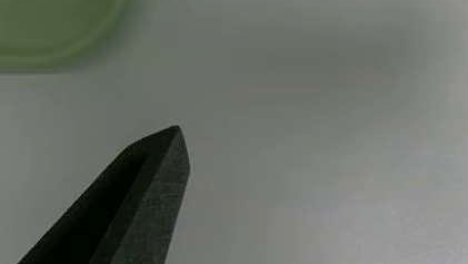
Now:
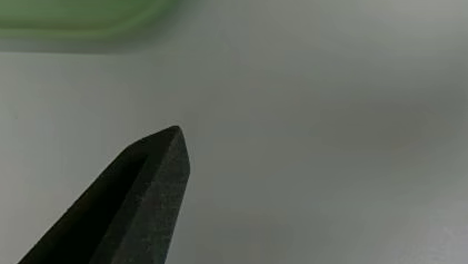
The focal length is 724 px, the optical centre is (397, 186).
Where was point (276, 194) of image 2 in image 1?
[229, 198]
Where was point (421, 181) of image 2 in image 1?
[365, 180]
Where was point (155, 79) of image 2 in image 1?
[106, 94]
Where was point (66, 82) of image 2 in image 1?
[19, 100]
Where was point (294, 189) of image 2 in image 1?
[246, 193]
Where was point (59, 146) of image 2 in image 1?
[16, 161]
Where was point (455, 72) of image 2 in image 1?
[392, 79]
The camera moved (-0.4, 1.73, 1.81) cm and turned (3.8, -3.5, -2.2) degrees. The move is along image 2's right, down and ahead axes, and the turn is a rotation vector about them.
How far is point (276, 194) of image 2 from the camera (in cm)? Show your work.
In image 1: (229, 198)
Lens distortion: small
With the camera's turn undone = (229, 198) rotated by (-3.8, 3.5, 2.2) degrees = (273, 240)
Parallax in y = 240 − 194 = 46 px
Pixels from centre = 240 − 186 = 54 px
Depth = (focal length × move down − pixels from centre × move ahead) ÷ parallax = (724 × 1.73 − 54 × 1.81) ÷ 46 = (1252.52 − 97.74) ÷ 46 = 1154.78 ÷ 46 = 25.1 cm
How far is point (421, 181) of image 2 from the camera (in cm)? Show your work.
In image 1: (365, 180)
Lens distortion: small
With the camera's turn undone = (365, 180) rotated by (-3.8, 3.5, 2.2) degrees = (409, 228)
Parallax in y = 228 − 181 = 47 px
Pixels from centre = 228 − 186 = 42 px
Depth = (focal length × move down − pixels from centre × move ahead) ÷ parallax = (724 × 1.73 − 42 × 1.81) ÷ 47 = (1252.52 − 76.02) ÷ 47 = 1176.5 ÷ 47 = 25.0 cm
